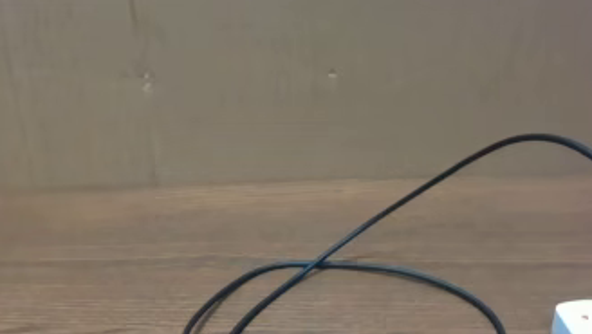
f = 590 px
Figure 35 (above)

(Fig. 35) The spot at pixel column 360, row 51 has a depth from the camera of 59.9 cm.
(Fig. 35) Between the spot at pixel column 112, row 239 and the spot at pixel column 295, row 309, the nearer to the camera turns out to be the spot at pixel column 295, row 309.
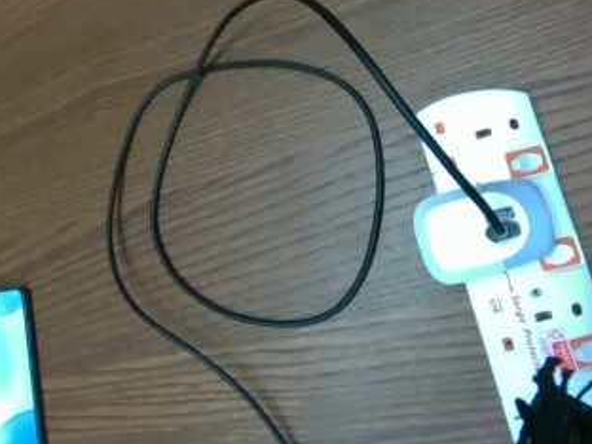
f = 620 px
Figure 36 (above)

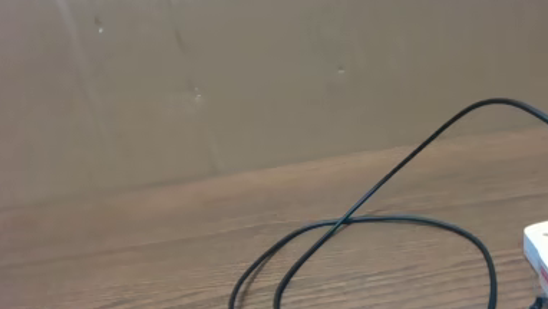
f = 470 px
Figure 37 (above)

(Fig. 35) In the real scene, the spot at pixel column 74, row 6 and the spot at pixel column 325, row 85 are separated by 27.0 cm, point to point.
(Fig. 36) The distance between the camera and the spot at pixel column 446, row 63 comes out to 41.0 cm.
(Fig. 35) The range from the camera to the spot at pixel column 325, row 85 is 61.2 cm.
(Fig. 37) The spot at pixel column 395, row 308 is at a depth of 35.3 cm.
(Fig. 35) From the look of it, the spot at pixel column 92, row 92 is 61.5 cm from the camera.
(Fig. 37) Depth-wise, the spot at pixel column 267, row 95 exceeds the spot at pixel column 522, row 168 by 12.3 cm.
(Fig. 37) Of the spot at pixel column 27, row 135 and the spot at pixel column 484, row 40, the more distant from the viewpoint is the spot at pixel column 27, row 135.
